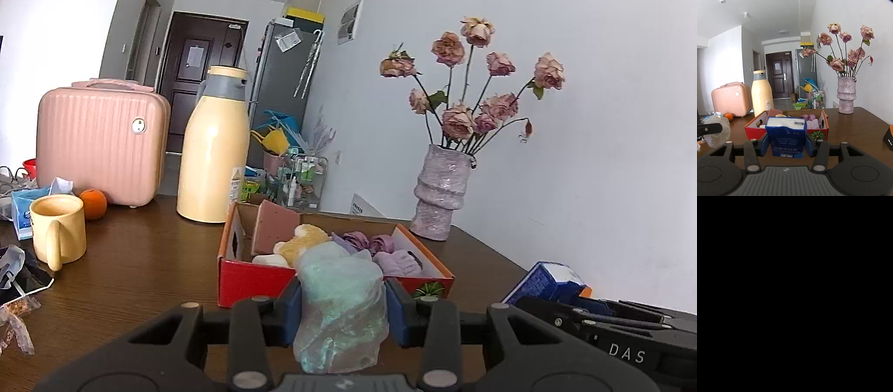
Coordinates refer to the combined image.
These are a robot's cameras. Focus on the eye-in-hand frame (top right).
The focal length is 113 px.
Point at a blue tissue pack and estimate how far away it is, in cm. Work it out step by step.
Position in the image: (787, 138)
Edges: (767, 134), (805, 138)
Apparent size = sqrt((805 - 767)^2 + (138 - 134)^2) = 38 px
Real size: about 4.3 cm
Depth = focal length * real size / apparent size = 113 * 4.3 / 38 = 12.8 cm
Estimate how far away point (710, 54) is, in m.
2.614
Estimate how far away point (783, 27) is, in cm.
293.4
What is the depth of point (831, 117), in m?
0.626
